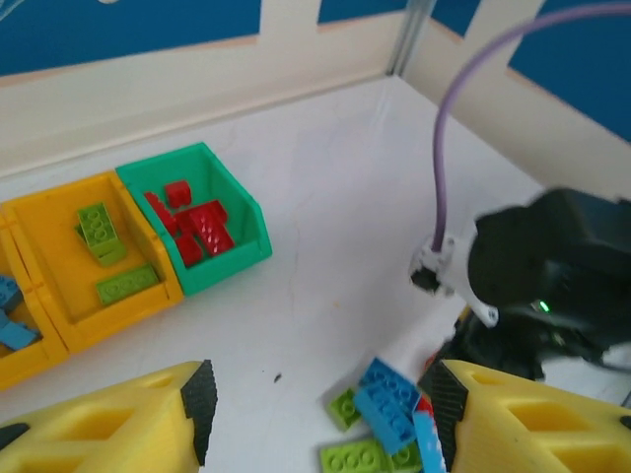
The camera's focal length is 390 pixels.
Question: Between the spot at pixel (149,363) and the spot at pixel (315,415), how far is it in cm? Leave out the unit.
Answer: 18.6

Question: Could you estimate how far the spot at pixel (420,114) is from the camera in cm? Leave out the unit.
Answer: 82.2

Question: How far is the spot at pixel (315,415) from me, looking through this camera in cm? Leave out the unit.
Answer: 41.1

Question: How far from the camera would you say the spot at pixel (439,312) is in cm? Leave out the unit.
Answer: 52.1

